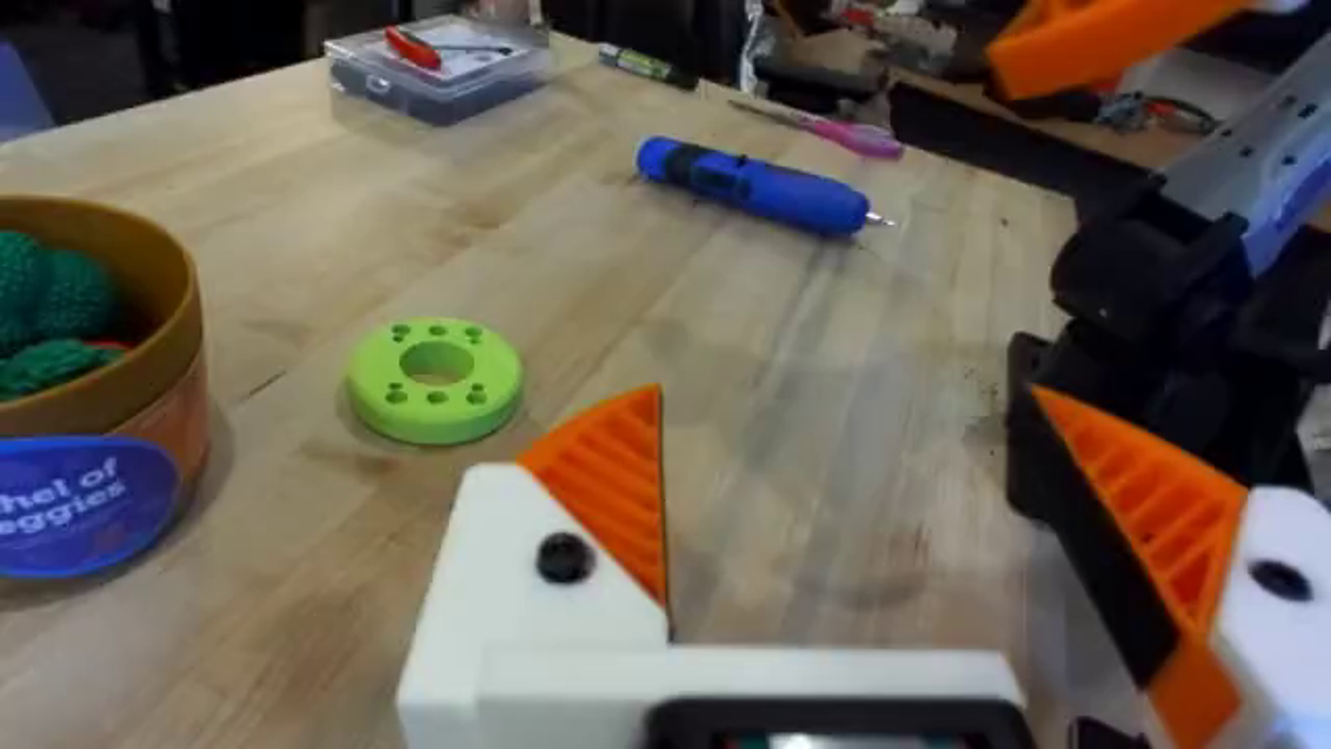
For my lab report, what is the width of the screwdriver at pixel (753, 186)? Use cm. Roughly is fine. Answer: 5 cm
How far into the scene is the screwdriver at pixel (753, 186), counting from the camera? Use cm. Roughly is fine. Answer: 64 cm
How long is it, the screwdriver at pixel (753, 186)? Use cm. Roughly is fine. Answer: 25 cm
